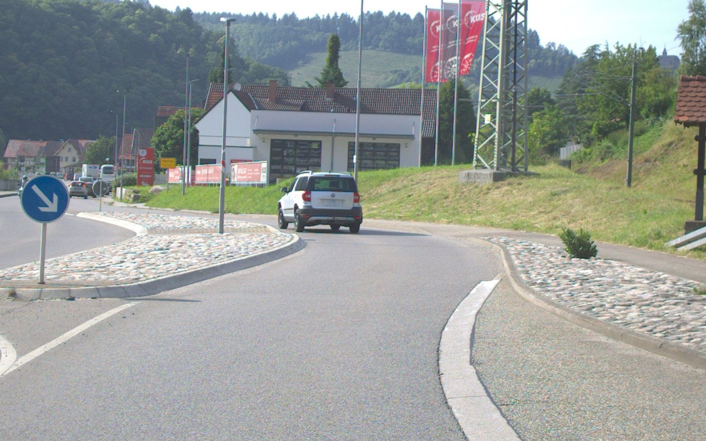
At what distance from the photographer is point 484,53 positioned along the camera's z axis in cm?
6157

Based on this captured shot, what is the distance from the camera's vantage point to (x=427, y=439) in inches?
345

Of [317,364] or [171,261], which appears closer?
[317,364]

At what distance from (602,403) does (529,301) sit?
8032 millimetres

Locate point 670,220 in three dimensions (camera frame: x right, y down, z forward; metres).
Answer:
(7.09, -0.01, 33.76)

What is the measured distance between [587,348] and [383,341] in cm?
186

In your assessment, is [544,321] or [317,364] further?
[544,321]

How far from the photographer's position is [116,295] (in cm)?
1854

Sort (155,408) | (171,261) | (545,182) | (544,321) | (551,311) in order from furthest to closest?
(545,182)
(171,261)
(551,311)
(544,321)
(155,408)

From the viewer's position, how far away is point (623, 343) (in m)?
13.8

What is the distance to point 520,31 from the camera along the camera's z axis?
49505 mm

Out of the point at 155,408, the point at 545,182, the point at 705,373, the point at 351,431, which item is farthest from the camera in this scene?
the point at 545,182

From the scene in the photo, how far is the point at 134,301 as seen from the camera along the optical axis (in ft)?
58.1

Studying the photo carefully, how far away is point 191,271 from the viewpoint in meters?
20.9

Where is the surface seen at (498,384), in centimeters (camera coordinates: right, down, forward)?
(105, 117, 1089)

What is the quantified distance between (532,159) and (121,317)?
4091 cm

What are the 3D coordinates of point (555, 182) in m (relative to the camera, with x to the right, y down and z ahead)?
(6.17, -1.15, 46.10)

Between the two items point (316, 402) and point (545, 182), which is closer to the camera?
point (316, 402)

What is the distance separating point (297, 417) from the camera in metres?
9.55

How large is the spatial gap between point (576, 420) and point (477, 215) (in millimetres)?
35745

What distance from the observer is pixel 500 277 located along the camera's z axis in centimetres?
2265

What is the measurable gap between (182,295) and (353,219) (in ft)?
71.8

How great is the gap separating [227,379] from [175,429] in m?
2.10
